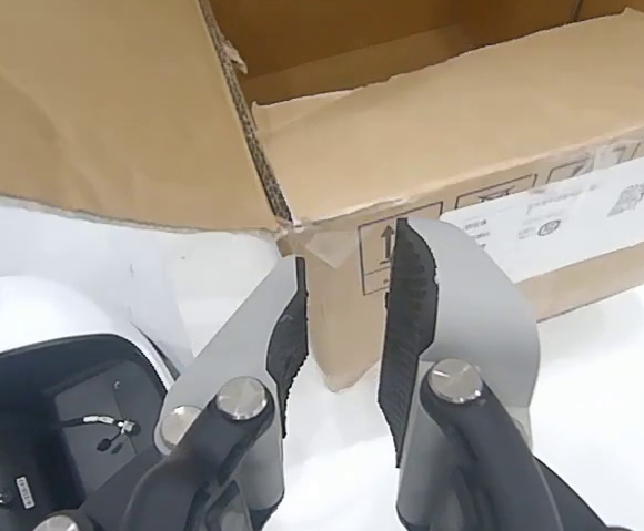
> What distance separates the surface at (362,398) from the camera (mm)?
345 millimeters
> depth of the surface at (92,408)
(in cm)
71.9 centimeters
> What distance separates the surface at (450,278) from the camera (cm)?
10.2 centimeters
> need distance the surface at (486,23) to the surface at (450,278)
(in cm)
37.3 centimeters
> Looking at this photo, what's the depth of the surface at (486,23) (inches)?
16.0 inches
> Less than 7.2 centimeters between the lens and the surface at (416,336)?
no
